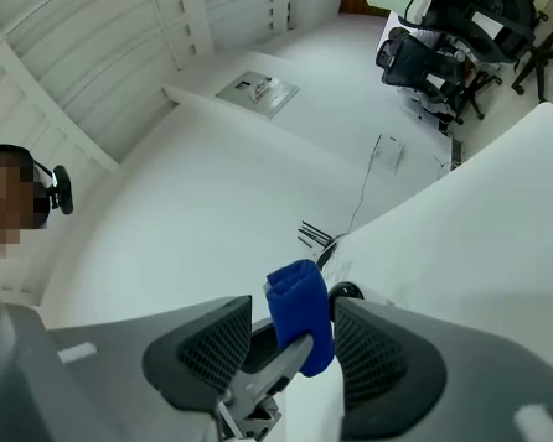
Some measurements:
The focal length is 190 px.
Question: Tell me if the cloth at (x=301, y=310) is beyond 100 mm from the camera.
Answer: yes

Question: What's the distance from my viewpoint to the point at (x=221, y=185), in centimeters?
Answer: 135.3

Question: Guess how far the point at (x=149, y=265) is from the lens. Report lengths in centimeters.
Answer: 119.8

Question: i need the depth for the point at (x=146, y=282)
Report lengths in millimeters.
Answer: 1165

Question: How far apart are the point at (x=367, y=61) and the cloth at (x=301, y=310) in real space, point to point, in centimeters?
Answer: 290.7

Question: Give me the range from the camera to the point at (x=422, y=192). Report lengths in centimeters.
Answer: 32.8

